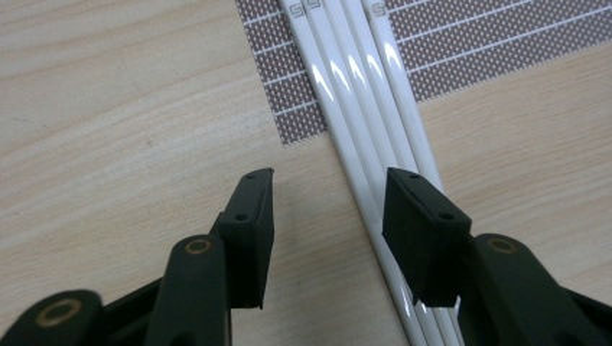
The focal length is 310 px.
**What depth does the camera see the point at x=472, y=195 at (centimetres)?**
Around 12.2 centimetres.

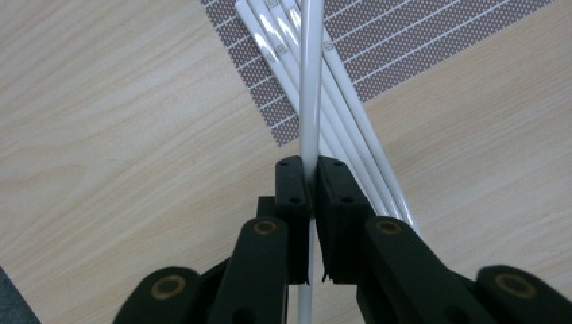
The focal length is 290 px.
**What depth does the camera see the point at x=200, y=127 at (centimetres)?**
Around 17.2 centimetres.

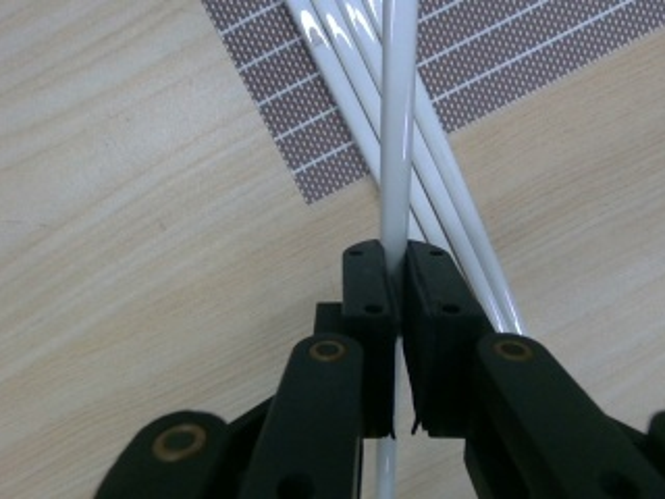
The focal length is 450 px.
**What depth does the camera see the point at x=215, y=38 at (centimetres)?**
Around 15.1 centimetres.

